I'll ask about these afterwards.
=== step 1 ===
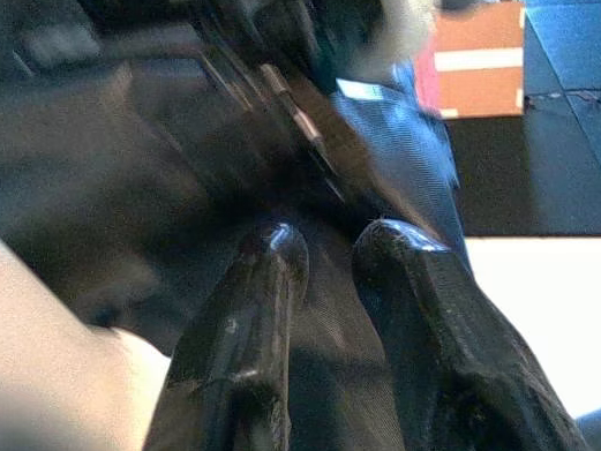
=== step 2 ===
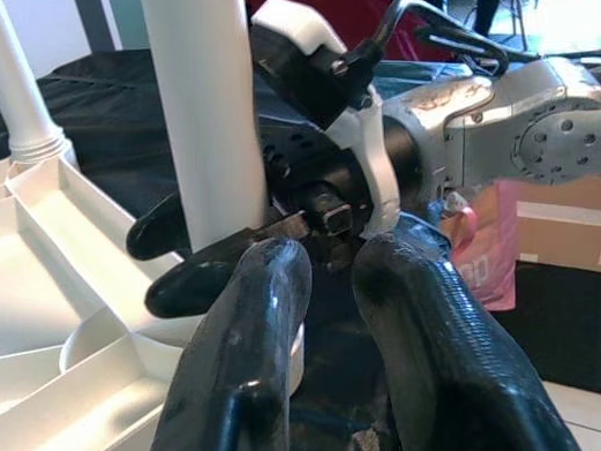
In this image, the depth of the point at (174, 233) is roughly 23 cm.
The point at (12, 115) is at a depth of 40 cm.
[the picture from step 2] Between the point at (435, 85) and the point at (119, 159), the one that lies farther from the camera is the point at (119, 159).
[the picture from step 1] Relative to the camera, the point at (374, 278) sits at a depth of 9 cm.
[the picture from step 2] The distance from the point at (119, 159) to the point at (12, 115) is 10 cm.
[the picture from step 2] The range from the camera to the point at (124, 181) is 41 cm.
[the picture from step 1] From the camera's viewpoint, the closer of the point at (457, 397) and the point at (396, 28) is the point at (457, 397).
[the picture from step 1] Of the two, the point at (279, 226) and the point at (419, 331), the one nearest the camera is the point at (419, 331).
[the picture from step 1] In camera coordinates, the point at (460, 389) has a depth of 6 cm.
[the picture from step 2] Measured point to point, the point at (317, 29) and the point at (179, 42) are 6 cm apart.
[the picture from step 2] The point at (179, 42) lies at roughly 17 cm from the camera.
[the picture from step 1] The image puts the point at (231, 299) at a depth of 7 cm.
